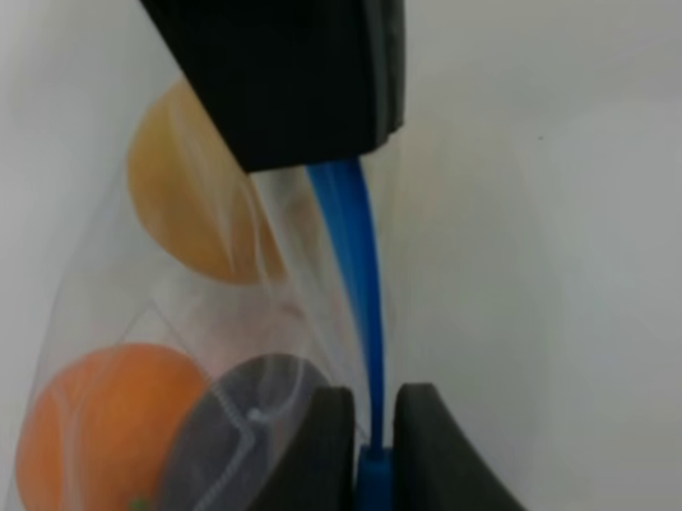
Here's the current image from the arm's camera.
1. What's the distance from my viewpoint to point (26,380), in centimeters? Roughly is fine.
41 centimeters
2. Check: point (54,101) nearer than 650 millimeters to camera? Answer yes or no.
yes
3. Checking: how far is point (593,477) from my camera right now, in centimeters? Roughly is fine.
23 centimeters
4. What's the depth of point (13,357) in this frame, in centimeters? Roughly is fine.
42 centimeters
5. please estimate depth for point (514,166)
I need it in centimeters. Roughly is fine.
24 centimeters
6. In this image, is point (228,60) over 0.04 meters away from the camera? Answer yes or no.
yes
